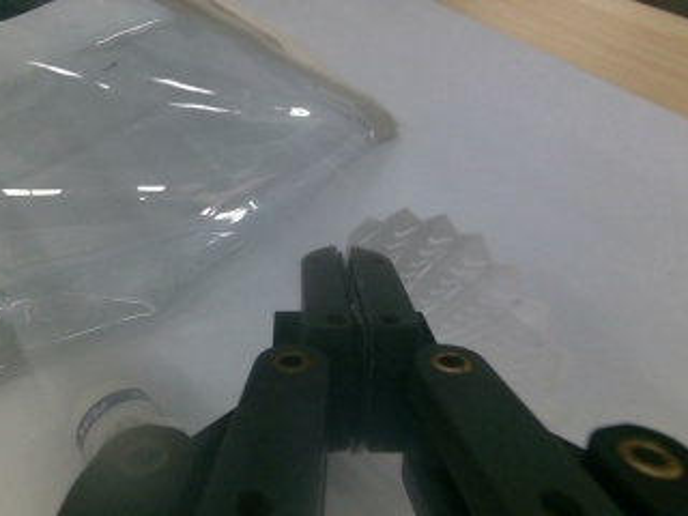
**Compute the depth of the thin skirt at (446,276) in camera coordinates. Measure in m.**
0.183

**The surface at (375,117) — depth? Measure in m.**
0.213

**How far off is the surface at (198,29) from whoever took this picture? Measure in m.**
0.295

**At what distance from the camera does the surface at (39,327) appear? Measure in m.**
0.184

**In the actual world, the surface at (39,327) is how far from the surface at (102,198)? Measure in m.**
0.070

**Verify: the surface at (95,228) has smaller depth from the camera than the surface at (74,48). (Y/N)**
Y

